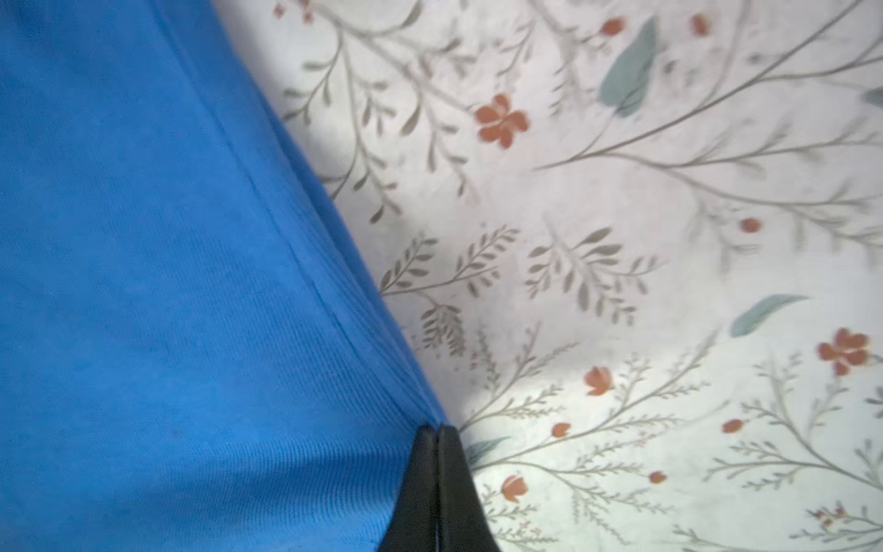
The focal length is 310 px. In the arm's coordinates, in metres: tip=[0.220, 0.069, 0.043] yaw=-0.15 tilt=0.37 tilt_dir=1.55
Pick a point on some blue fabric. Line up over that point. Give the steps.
Blue fabric: pixel (151, 399)
Spot straight below the gripper: (439, 387)
Error right in the picture ≈ -0.104 m
Error up in the picture ≈ 0.005 m, after correcting for the viewing angle (in raw pixels, the point is below the landing spot)
Picture right, in the arm's axes = (cos(yaw), sin(yaw)) = (cos(-0.15), sin(-0.15)) = (0.989, -0.149)
Picture up, in the arm's axes = (-sin(yaw), cos(yaw)) = (0.149, 0.989)
Move = error right × picture right + error up × picture up = -0.104 × (0.989, -0.149) + 0.005 × (0.149, 0.989) = (-0.102, 0.020) m
Goal = tip + move = (0.220, 0.069) + (-0.102, 0.020) = (0.118, 0.089) m
Distance to move = √((-0.102)² + 0.020²) = 0.104 m
Lined up to begin with (within 0.02 m)? 0.104 ≥ 0.02, so no
